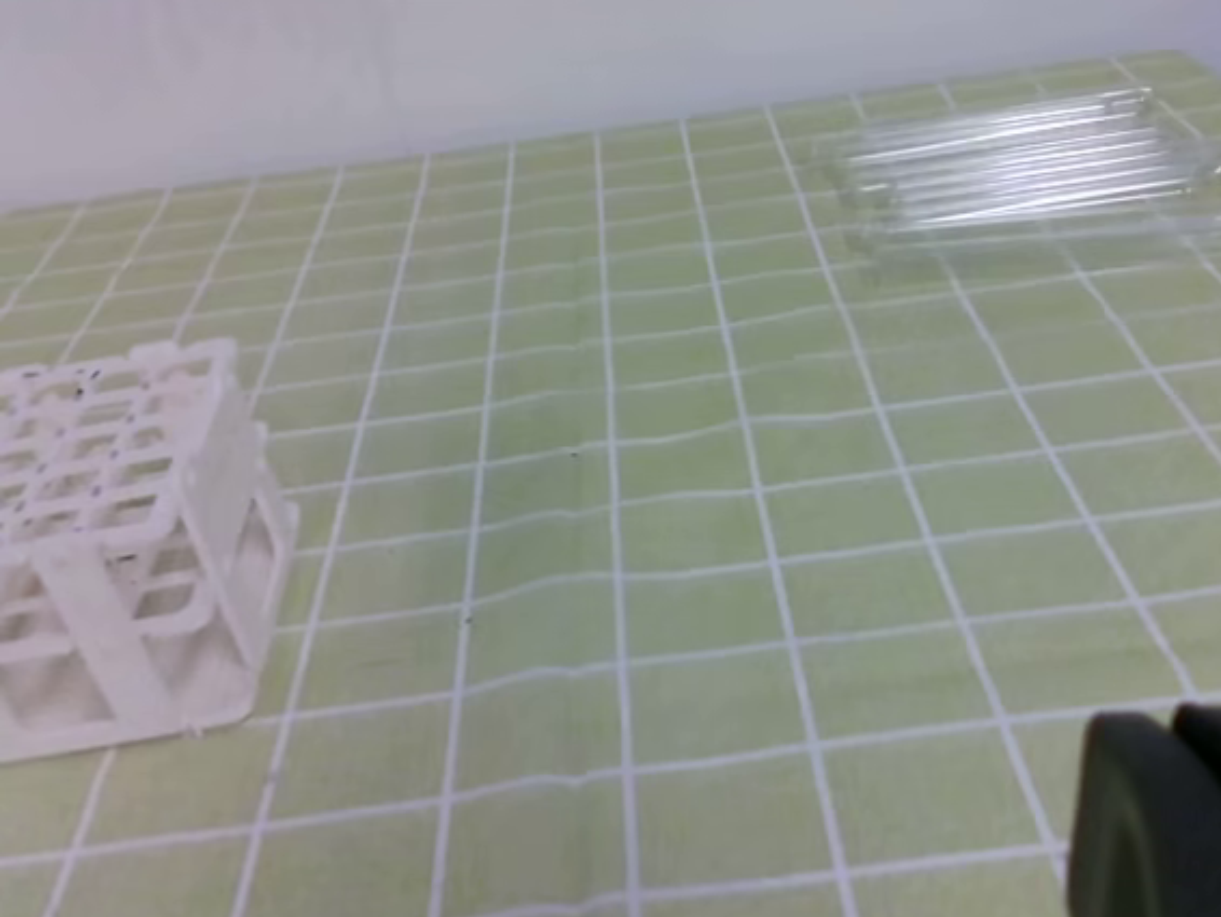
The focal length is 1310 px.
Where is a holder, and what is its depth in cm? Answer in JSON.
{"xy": [130, 542], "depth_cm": 31.3}
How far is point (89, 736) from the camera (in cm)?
35.1
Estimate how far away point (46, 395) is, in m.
0.38
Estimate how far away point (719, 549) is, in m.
0.40
